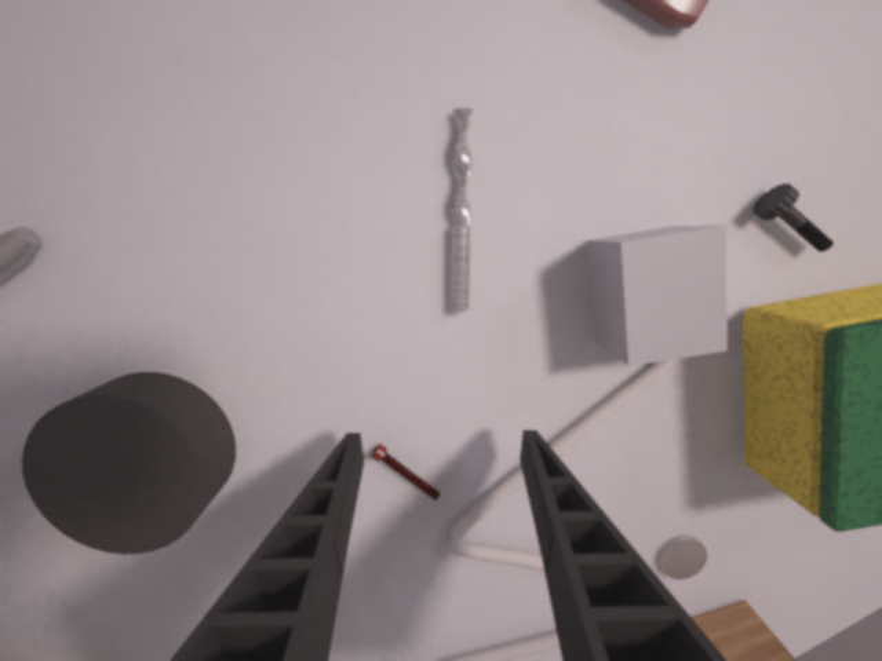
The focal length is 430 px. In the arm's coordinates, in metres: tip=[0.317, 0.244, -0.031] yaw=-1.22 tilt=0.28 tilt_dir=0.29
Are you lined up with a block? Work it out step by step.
Block: at (659, 292)
Going straight down, the gripper lands at: (440, 424)
Error right in the picture ≈ 0.063 m
Error up in the picture ≈ 0.053 m
Picture right, in the arm's axes = (cos(yaw), sin(yaw)) = (cos(-1.22), sin(-1.22)) = (0.344, -0.939)
Picture up, in the arm's axes = (-sin(yaw), cos(yaw)) = (0.939, 0.344)
Move = error right * picture right + error up * picture up = 0.063 * (0.344, -0.939) + 0.053 * (0.939, 0.344) = (0.071, -0.041) m
New position = tip + move = (0.317, 0.244) + (0.071, -0.041) = (0.388, 0.203) m
Distance to move = sqrt(0.071^2 + (-0.041)^2) = 0.082 m
Lined up (within 0.02 m)? 0.082 >= 0.02, so no
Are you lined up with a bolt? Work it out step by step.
Bolt: at (404, 471)
Going straight down, the gripper lands at: (440, 424)
Error right in the picture ≈ -0.013 m
Error up in the picture ≈ -0.016 m
Picture right, in the arm's axes = (cos(yaw), sin(yaw)) = (cos(-1.22), sin(-1.22)) = (0.344, -0.939)
Picture up, in the arm's axes = (-sin(yaw), cos(yaw)) = (0.939, 0.344)
Move = error right * picture right + error up * picture up = -0.013 * (0.344, -0.939) + (-0.016) * (0.939, 0.344) = (-0.019, 0.007) m
New position = tip + move = (0.317, 0.244) + (-0.019, 0.007) = (0.298, 0.251) m
Distance to move = sqrt((-0.019)^2 + 0.007^2) = 0.02025 m
Lined up (within 0.02 m)? 0.02025 >= 0.02, so no
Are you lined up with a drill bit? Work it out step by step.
Drill bit: at (460, 215)
Going straight down, the gripper lands at: (440, 424)
Error right in the picture ≈ 0.007 m
Error up in the picture ≈ 0.075 m
Picture right, in the arm's axes = (cos(yaw), sin(yaw)) = (cos(-1.22), sin(-1.22)) = (0.344, -0.939)
Picture up, in the arm's axes = (-sin(yaw), cos(yaw)) = (0.939, 0.344)
Move = error right * picture right + error up * picture up = 0.007 * (0.344, -0.939) + 0.075 * (0.939, 0.344) = (0.073, 0.019) m
New position = tip + move = (0.317, 0.244) + (0.073, 0.019) = (0.390, 0.263) m
Distance to move = sqrt(0.073^2 + 0.019^2) = 0.075 m
Lined up (within 0.02 m)? 0.075 >= 0.02, so no
